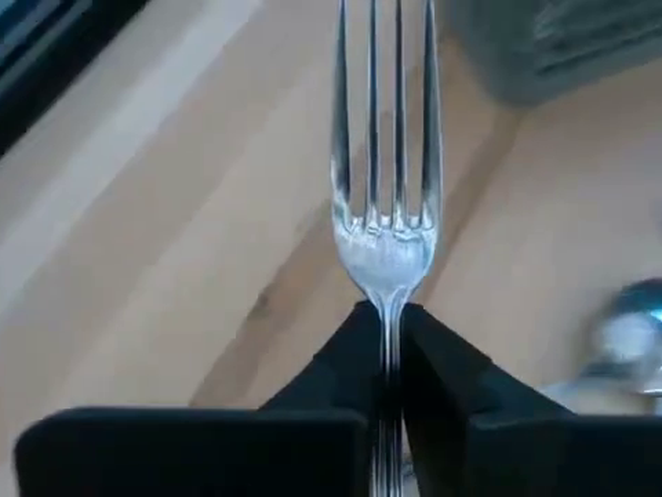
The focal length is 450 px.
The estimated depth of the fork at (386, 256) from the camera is 10.3 centimeters.
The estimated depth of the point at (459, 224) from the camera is 19.8 centimeters.
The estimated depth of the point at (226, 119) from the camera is 22.3 centimeters.
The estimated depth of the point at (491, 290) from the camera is 18.7 centimeters.
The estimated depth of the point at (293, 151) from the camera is 21.5 centimeters.
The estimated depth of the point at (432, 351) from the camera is 7.7 centimeters.
